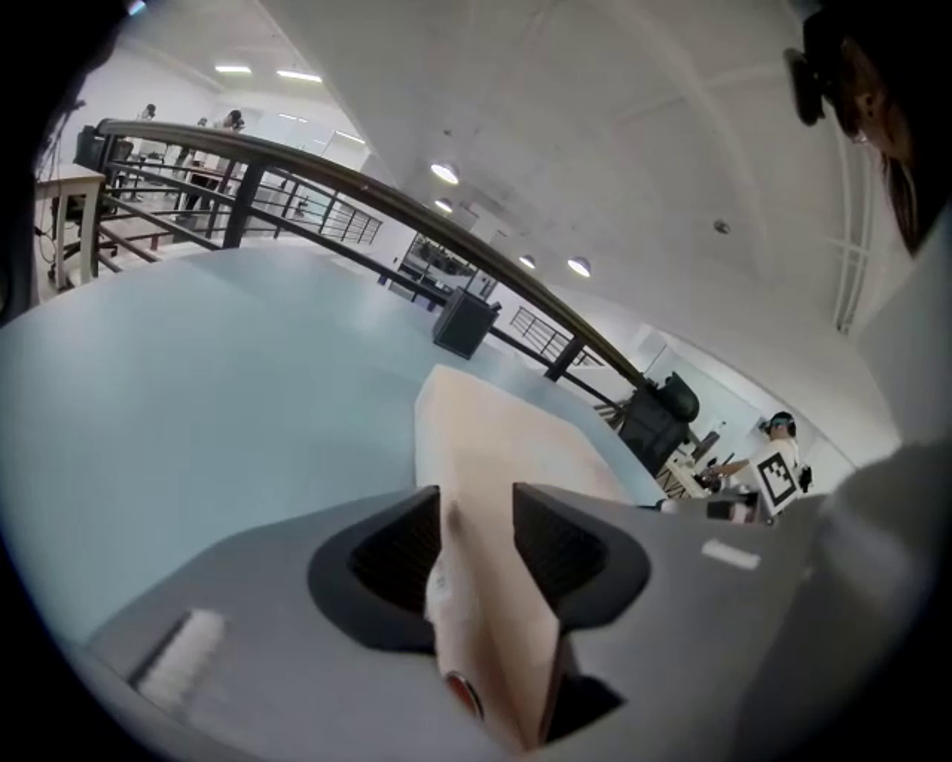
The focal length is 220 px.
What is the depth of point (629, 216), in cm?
296.4
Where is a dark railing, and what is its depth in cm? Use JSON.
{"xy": [374, 192], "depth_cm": 49.8}
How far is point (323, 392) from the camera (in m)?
0.183
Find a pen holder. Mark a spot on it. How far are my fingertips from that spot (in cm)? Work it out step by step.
Where the fingertips would meet: pixel (497, 478), depth: about 11.0 cm
Pen holder: pixel (467, 319), depth: about 41.9 cm
Forward = object depth - fingertip depth = 41.9 - 11.0 = 30.9 cm
Right of the fingertips: about -3.5 cm
Down from the fingertips: about -16.2 cm
Straight-line distance = sqrt(forward^2 + right^2 + down^2) = sqrt(30.9^2 + (-3.5)^2 + (-16.2)^2) = 35.1 cm
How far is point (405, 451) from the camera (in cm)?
18.7
